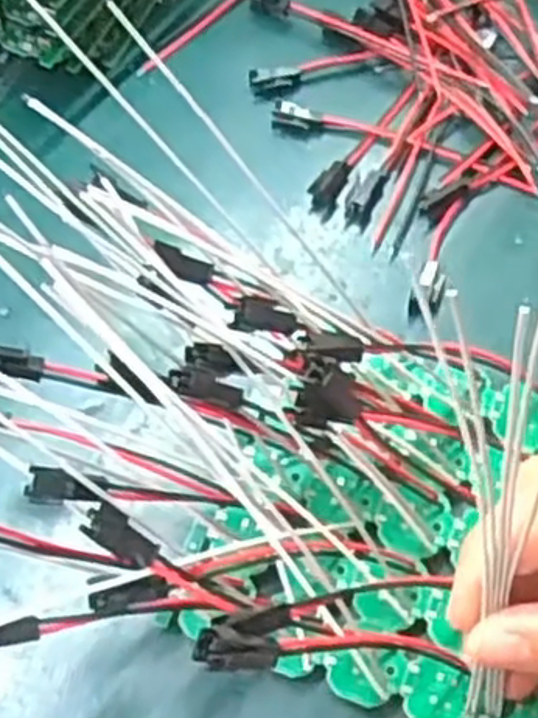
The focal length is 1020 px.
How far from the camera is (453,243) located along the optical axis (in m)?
0.350

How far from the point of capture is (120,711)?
0.291 metres

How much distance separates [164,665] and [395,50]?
23.3 centimetres

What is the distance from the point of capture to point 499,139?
36.3 cm

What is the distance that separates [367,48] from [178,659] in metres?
0.230

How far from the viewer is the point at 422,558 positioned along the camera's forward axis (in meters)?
0.297

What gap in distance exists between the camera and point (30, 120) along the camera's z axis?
384 millimetres

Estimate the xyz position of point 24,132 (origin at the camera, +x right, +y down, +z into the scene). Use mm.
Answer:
(-91, -84, 384)

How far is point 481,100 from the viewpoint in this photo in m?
0.366

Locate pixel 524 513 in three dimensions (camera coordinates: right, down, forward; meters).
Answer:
(0.059, 0.036, 0.235)

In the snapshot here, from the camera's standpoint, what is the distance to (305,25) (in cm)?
39.7

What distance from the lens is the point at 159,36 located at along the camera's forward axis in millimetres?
404

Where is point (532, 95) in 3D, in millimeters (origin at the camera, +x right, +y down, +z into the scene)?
(96, -95, 364)

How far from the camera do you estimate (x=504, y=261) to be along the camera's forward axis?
0.345 metres
